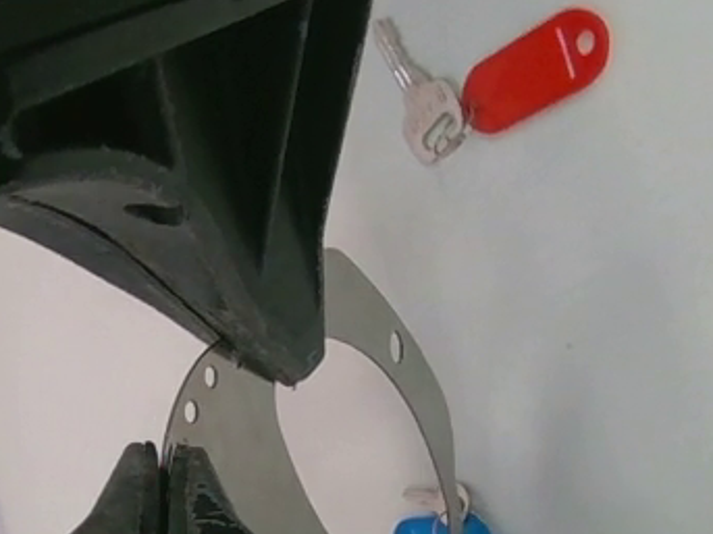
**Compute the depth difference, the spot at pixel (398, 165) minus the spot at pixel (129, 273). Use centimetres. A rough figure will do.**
Around 17 centimetres, I think.

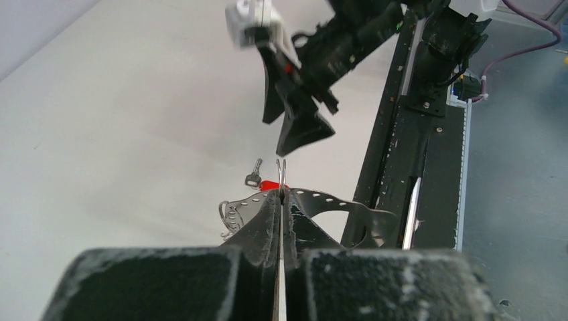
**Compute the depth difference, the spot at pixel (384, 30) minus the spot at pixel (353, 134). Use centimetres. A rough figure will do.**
Around -23 centimetres, I think.

